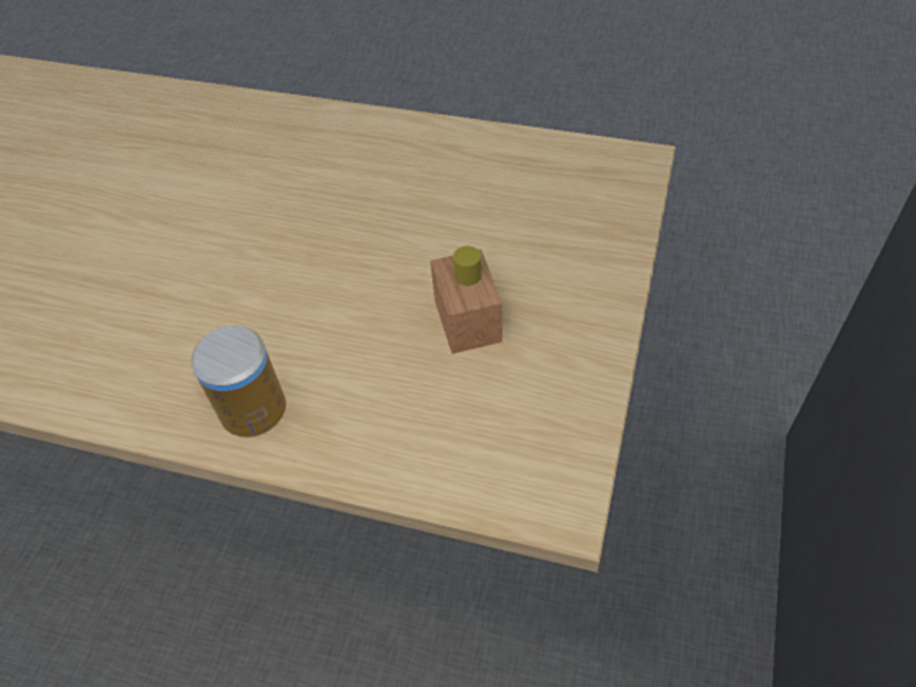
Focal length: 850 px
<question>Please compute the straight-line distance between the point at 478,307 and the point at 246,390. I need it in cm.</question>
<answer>25.7</answer>
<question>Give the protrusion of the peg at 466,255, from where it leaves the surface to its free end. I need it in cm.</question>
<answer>3.2</answer>
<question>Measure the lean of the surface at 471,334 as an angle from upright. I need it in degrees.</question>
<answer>0</answer>
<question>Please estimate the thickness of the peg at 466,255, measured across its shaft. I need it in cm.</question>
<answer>3.0</answer>
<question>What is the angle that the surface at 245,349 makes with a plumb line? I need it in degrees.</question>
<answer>90</answer>
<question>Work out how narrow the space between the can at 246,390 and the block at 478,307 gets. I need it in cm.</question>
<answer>19.2</answer>
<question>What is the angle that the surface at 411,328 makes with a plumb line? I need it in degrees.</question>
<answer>90</answer>
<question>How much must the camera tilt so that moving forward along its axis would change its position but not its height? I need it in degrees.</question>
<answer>53</answer>
